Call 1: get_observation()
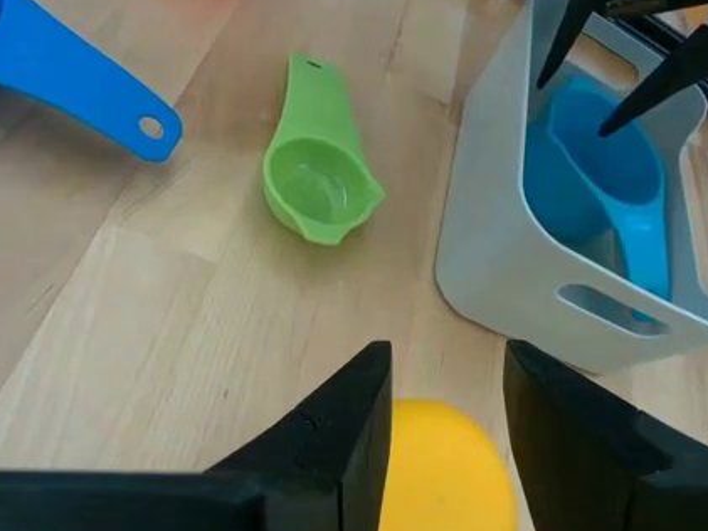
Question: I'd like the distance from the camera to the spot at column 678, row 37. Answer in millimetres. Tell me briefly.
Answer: About 517 millimetres.

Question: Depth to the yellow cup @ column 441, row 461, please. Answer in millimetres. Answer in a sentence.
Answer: The depth is 185 millimetres.

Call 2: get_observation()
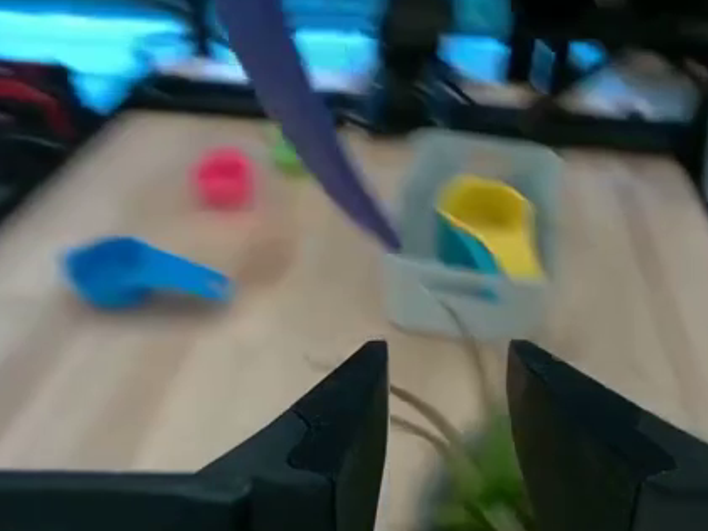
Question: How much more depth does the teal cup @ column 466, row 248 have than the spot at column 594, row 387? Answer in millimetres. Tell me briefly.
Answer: 369 millimetres farther.

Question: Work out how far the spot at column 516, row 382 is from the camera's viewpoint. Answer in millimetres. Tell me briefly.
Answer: Looks like 95 millimetres.

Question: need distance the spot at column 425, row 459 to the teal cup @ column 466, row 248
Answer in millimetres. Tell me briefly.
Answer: Close to 175 millimetres.

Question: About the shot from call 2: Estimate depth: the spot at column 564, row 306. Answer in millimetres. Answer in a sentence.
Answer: Its depth is about 469 millimetres.

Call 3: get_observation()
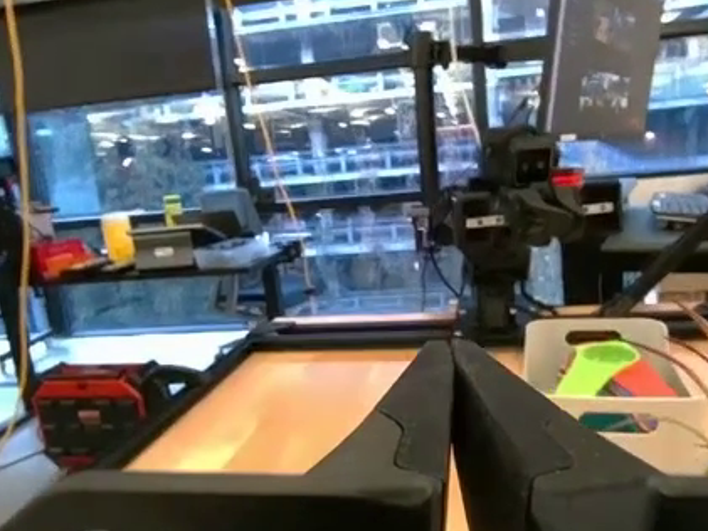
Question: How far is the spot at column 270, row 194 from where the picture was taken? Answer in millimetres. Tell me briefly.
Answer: About 3623 millimetres.

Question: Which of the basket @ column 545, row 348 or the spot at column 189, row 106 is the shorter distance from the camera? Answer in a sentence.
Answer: That would be the basket @ column 545, row 348.

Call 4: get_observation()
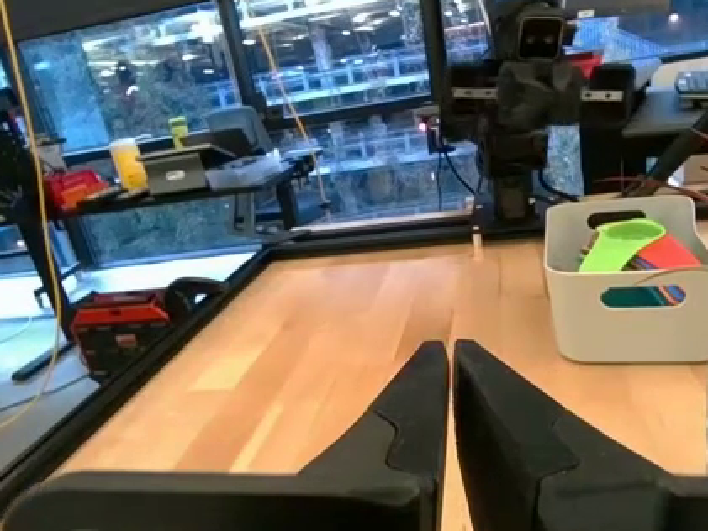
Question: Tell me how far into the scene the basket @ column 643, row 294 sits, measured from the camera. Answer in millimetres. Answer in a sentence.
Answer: I'd estimate 387 millimetres.

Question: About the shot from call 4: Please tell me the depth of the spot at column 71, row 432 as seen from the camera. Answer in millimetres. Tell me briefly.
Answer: Roughly 460 millimetres.

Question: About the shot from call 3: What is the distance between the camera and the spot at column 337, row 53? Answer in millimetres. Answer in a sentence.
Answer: I'd say 3403 millimetres.

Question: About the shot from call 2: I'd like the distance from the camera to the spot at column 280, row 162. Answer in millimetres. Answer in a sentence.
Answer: I'd say 629 millimetres.

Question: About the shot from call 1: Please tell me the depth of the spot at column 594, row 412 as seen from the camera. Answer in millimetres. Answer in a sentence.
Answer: I'd say 71 millimetres.

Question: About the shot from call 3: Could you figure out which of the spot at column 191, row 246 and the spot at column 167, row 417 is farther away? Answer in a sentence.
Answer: The farther one is the spot at column 191, row 246.

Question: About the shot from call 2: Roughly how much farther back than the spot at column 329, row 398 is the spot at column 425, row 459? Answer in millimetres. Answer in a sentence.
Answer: It's 285 millimetres farther away.

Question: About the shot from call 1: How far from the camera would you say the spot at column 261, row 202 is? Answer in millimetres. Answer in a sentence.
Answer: I'd estimate 261 millimetres.

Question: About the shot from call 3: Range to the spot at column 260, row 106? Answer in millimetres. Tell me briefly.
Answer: Estimated at 3528 millimetres.

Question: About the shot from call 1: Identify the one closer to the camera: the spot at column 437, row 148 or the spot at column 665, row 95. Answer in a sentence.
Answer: The spot at column 665, row 95 is the nearer one.

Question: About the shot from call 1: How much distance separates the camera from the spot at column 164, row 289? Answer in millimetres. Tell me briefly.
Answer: About 222 millimetres from the camera.

